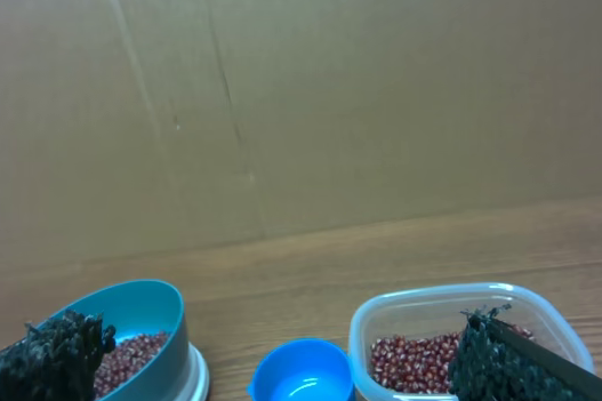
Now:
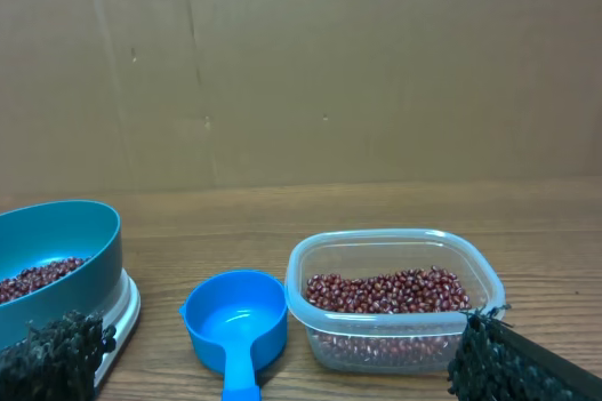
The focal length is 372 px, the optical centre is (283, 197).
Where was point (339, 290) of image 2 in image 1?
[405, 354]
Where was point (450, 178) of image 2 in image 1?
[507, 203]
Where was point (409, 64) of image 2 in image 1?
[446, 96]
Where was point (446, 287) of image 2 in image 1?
hidden
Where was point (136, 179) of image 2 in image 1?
[190, 238]
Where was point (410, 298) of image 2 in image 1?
hidden
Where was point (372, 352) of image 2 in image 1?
out of view
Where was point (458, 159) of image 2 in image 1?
[513, 183]
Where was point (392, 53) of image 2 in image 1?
[427, 87]
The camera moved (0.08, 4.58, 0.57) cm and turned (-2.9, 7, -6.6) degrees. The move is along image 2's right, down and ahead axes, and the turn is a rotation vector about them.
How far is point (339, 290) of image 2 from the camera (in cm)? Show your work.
In image 1: (405, 354)
Lens distortion: small
With the camera's turn undone = (405, 354) rotated by (2.9, -7, 6.6) degrees = (338, 338)
Disparity in y = 338 − 290 = 48 px
Pixels from centre = 338 − 197 = 141 px
Depth = (focal length × move down − pixels from centre × move ahead) / disparity = (372 × 4.58 − 141 × 0.57) / 48 = (1703.76 − 80.37) / 48 = 1623.39 / 48 = 33.8 cm
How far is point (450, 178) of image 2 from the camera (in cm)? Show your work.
In image 1: (507, 203)
Lens distortion: small
With the camera's turn undone = (507, 203) rotated by (2.9, -7, 6.6) degrees = (448, 206)
Disparity in y = 206 − 178 = 28 px
Pixels from centre = 206 − 197 = 9 px
Depth = (focal length × move down − pixels from centre × move ahead) / disparity = (372 × 4.58 − 9 × 0.57) / 28 = (1703.76 − 5.13) / 28 = 1698.63 / 28 = 60.7 cm
